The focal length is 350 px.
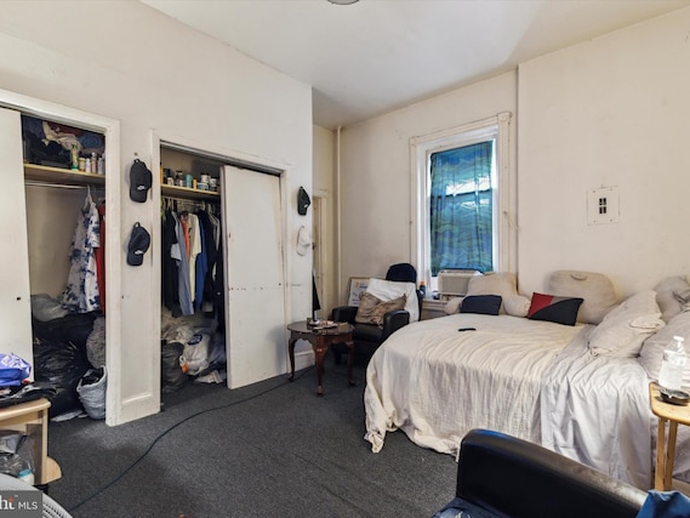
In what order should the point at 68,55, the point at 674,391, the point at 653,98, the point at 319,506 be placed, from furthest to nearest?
the point at 653,98, the point at 68,55, the point at 319,506, the point at 674,391

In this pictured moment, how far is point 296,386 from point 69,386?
5.58 feet

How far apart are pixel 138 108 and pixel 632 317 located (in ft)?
11.6

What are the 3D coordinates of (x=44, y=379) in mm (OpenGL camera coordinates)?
(-2117, -846, -2495)

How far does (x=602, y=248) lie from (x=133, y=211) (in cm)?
381

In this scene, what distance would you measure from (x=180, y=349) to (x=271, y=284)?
3.25ft

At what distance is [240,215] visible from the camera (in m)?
3.29

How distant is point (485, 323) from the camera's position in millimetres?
2838

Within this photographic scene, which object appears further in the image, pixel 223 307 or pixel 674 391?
pixel 223 307

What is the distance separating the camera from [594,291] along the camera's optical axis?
2.90 metres

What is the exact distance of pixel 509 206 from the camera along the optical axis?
11.9 feet

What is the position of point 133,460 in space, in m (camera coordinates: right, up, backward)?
(-1.22, -1.16, -2.05)

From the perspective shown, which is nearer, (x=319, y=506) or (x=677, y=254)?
(x=319, y=506)

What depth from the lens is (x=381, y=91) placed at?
396cm

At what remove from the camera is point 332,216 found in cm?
507

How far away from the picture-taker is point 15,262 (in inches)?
83.2

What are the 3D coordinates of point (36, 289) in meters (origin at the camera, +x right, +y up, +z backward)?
(-2.39, -0.24, -2.75)

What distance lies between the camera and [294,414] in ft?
8.62

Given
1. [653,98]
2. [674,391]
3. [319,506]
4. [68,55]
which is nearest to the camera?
[674,391]

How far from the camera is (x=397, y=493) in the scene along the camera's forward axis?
68.5 inches

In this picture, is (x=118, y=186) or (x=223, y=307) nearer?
(x=118, y=186)

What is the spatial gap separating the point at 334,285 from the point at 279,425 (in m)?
2.75

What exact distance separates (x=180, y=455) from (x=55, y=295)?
5.81 ft
